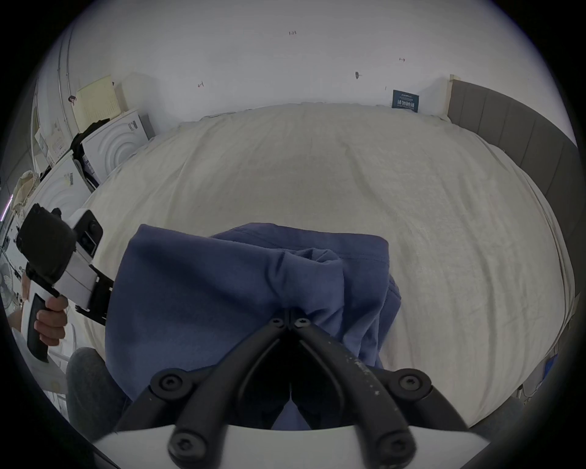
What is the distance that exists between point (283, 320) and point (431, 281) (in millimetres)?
131

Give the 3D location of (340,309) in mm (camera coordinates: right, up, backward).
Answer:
(32, -50, -107)

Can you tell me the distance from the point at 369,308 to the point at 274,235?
95 mm

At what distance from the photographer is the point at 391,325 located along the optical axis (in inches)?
4.03

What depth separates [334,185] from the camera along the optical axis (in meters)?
0.207

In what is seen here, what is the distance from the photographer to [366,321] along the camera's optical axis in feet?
0.326

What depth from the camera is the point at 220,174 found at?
255mm

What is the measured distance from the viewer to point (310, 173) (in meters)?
0.229

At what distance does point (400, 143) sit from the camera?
28.3cm

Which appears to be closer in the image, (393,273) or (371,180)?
(393,273)

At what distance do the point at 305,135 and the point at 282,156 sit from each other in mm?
108

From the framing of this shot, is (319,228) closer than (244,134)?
Yes

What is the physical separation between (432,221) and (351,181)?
4.46 inches

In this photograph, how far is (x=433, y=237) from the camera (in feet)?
0.476

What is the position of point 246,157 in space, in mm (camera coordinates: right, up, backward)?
(-83, 138, -282)

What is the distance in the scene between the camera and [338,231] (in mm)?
163

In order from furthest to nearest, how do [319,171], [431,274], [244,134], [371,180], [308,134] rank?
[244,134] > [308,134] > [319,171] > [371,180] > [431,274]

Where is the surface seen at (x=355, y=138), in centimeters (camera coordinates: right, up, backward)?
(12.7, 19.6, -30.3)

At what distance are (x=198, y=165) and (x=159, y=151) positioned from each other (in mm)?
418

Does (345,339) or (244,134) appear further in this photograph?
(244,134)

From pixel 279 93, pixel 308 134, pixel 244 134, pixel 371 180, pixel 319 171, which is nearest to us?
pixel 371 180

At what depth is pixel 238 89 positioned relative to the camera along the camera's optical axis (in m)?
0.784

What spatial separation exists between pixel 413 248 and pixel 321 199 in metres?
0.112
